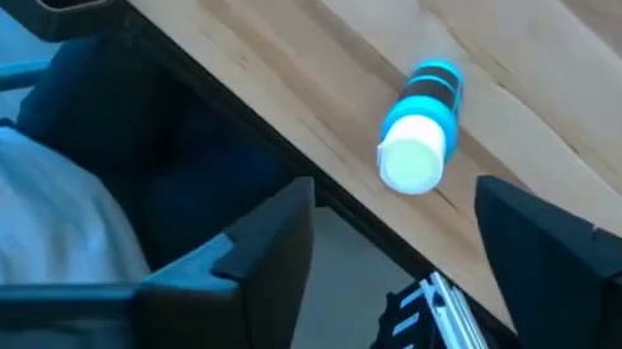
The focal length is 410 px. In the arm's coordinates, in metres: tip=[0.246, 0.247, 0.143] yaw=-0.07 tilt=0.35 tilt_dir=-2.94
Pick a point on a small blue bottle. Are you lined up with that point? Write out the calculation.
Small blue bottle: at (419, 130)
Going straight down, the gripper lands at: (468, 47)
Gap right in the picture ≈ -0.008 m
Gap up in the picture ≈ -0.012 m
Picture right, in the arm's axes = (cos(yaw), sin(yaw)) = (cos(-0.07), sin(-0.07)) = (0.998, -0.070)
Picture up, in the arm's axes = (-sin(yaw), cos(yaw)) = (0.070, 0.998)
Move = gap right · picture right + gap up · picture up = -0.008 · (0.998, -0.070) + (-0.012) · (0.070, 0.998) = (-0.009, -0.011) m
Target = tip + move = (0.246, 0.247) + (-0.009, -0.011) = (0.237, 0.236) m
Length of the move = √((-0.009)² + (-0.011)²) = 0.014 m
Lined up (within 0.02 m)? 0.014 < 0.02, so yes
